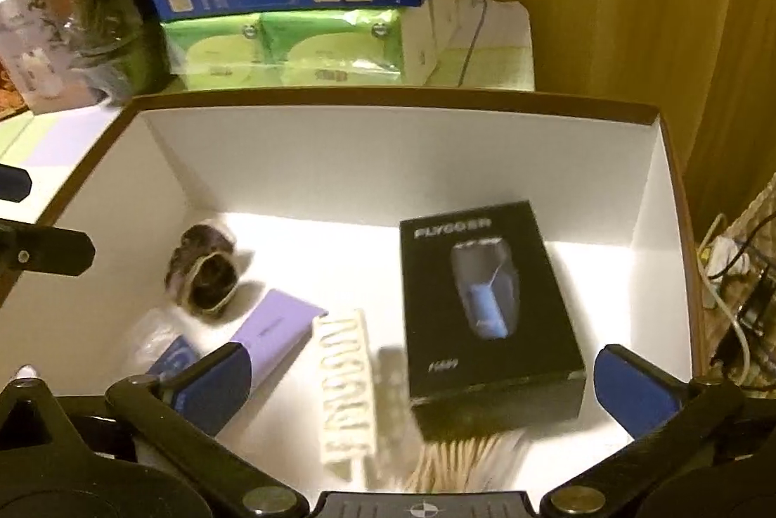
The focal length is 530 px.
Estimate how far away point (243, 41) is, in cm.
44.6
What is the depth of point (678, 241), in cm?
20.5
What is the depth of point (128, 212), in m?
0.328
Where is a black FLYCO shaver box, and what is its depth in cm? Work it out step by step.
Position in the image: (493, 349)
Edge pixels: (406, 334), (565, 308)
Span in the image = sqrt((565 - 406)^2 + (334 - 308)^2) = 161 px
Physical span: about 7.7 cm
Depth = focal length * physical span / span in the image = 530 * 7.7 / 161 = 25.3 cm
